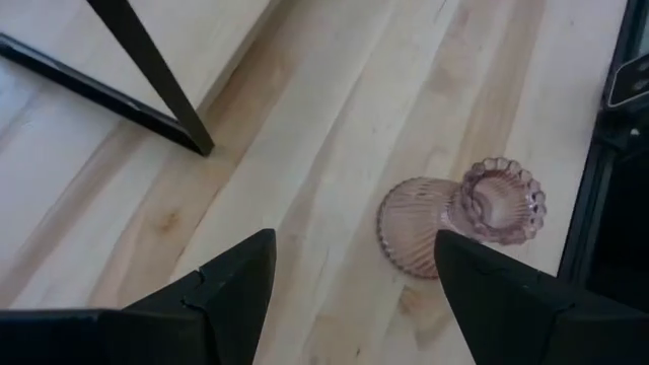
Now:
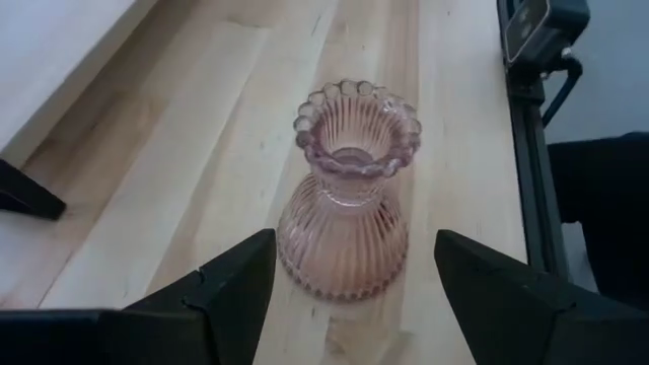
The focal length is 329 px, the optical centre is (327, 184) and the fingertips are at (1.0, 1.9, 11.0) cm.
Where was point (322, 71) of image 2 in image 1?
[437, 66]
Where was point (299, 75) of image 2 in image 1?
[415, 65]
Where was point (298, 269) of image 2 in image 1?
[390, 248]
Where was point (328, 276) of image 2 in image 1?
[408, 258]
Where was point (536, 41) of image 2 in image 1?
[645, 99]
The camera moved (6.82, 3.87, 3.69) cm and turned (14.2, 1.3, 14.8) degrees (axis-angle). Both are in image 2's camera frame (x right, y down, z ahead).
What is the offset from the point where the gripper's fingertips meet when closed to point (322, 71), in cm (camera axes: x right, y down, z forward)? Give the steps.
Match in image 1: (437, 66)
Lens distortion: small
Without the rotation = (437, 66) rotated by (-14.2, -1.3, -14.8) degrees = (401, 131)
Shift in x = 401 − 322 = 79 px
Pixels from centre = 401 − 327 = 74 px
Depth = (focal length × move right − pixels from centre × move ahead) ÷ shift = (329 × 6.82 − 74 × 3.69) ÷ 79 = (2243.78 − 273.06) ÷ 79 = 1970.72 ÷ 79 = 24.9 cm
Right of the camera = (x − centre x) × depth ÷ focal length = (322 − 327) × 24.9 ÷ 329 = -0.4 cm
Down from the camera = (y − centre y) × depth ÷ focal length = (71 − 184) × 24.9 ÷ 329 = -8.6 cm
From the fingertips = (right, down, depth) − fingertips = (-0.4, -8.6, 24.9) − (1.0, 1.9, 11.0) = (-1.4, -10.5, 13.9) cm
Between the fingers? no
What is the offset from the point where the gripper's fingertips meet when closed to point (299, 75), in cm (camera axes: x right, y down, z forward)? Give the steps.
Match in image 1: (415, 65)
Lens distortion: small
Without the rotation = (415, 65) rotated by (-14.2, -1.3, -14.8) degrees = (381, 135)
Shift in x = 381 − 299 = 82 px
Pixels from centre = 381 − 327 = 54 px
Depth = (focal length × move right − pixels from centre × move ahead) ÷ shift = (329 × 6.82 − 54 × 3.69) ÷ 82 = (2243.78 − 199.26) ÷ 82 = 2044.52 ÷ 82 = 24.9 cm
Right of the camera = (x − centre x) × depth ÷ focal length = (299 − 327) × 24.9 ÷ 329 = -2.1 cm
Down from the camera = (y − centre y) × depth ÷ focal length = (75 − 184) × 24.9 ÷ 329 = -8.2 cm
From the fingertips = (right, down, depth) − fingertips = (-2.1, -8.2, 24.9) − (1.0, 1.9, 11.0) = (-3.1, -10.1, 13.9) cm
Between the fingers? no
